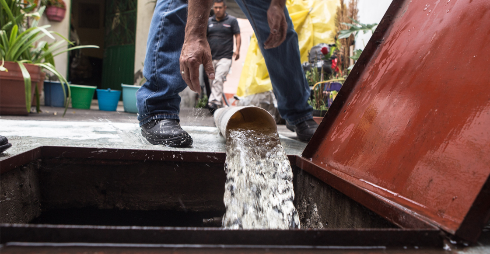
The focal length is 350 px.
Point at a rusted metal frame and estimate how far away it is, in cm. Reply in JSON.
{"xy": [110, 156], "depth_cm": 98.8}
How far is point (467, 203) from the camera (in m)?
0.552
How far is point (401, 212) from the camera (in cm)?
61.2
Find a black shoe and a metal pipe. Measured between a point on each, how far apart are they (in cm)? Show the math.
Black shoe: at (166, 133), depth ≈ 111.9 cm
Metal pipe: at (243, 118), depth ≈ 131.6 cm
Gap in the image plane ≈ 25.4 cm
Depth gap = 131.6 − 111.9 = 19.7 cm
Straight-line distance = √(gap in the image plane² + depth gap²) = √(25.4² + 19.7²) = 32.1 cm
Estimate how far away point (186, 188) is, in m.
1.112
